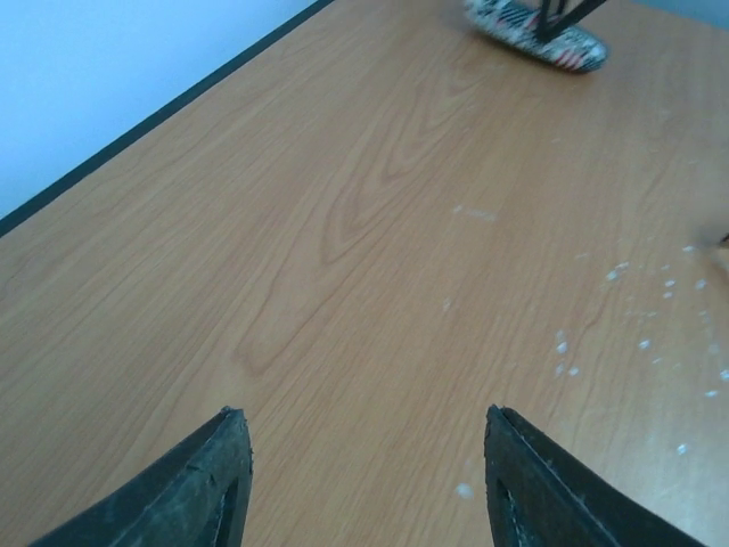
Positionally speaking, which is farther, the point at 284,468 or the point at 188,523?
the point at 284,468

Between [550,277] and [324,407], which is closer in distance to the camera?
[324,407]

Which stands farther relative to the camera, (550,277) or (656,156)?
(656,156)

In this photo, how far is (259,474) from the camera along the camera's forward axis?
0.234 metres

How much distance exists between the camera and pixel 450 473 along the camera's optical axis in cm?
24.2

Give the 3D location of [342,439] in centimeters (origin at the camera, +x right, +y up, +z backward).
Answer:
(-1.0, -9.2, -24.8)

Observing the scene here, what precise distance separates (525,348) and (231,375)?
186 mm

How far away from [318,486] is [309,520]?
1.7 cm

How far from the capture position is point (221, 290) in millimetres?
296

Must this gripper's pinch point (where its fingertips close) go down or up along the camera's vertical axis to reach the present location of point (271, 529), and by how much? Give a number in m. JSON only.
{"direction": "down", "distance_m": 0.092}

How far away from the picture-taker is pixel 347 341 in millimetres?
282

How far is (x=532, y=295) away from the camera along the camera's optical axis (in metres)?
0.313

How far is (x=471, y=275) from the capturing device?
1.045 ft

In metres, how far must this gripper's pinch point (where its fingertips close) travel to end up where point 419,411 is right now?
0.174

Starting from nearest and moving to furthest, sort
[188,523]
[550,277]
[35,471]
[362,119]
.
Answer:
[188,523] < [35,471] < [550,277] < [362,119]

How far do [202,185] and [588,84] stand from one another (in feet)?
1.347

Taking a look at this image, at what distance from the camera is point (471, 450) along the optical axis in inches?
9.85

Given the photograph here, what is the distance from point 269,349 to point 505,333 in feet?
0.502

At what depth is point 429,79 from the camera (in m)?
0.453

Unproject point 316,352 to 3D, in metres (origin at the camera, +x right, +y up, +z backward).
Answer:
(-0.028, -0.048, -0.276)

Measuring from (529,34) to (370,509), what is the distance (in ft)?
1.560

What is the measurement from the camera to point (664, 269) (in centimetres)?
33.7

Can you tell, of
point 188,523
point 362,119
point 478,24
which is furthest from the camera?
point 478,24

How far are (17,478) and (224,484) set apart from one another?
215 millimetres

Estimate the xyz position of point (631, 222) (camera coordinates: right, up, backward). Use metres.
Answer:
(0.222, 0.043, -0.361)

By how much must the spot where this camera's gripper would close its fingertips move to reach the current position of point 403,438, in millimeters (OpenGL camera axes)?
(23, -57, -156)

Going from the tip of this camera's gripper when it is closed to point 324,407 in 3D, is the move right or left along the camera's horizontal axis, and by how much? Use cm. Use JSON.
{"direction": "left", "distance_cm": 2.3}
